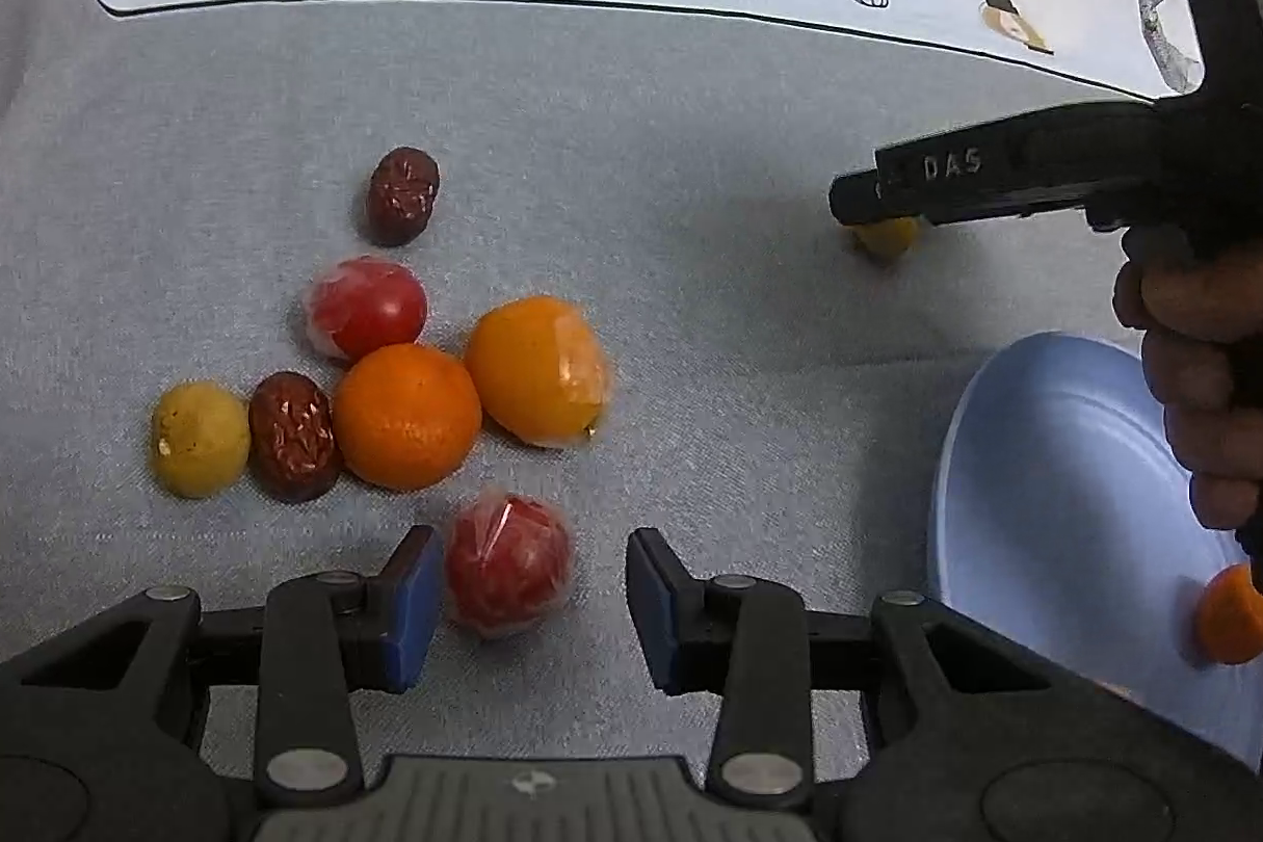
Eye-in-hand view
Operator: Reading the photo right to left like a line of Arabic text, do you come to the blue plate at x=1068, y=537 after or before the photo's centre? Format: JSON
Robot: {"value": "before"}
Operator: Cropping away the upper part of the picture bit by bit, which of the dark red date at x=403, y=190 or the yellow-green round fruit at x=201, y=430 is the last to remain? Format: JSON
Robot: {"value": "the yellow-green round fruit"}
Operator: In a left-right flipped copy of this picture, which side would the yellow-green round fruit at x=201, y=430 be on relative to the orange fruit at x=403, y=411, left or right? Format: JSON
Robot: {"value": "right"}
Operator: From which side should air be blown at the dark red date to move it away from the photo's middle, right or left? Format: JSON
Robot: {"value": "right"}
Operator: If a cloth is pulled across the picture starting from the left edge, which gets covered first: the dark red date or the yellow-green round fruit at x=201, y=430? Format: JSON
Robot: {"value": "the yellow-green round fruit"}
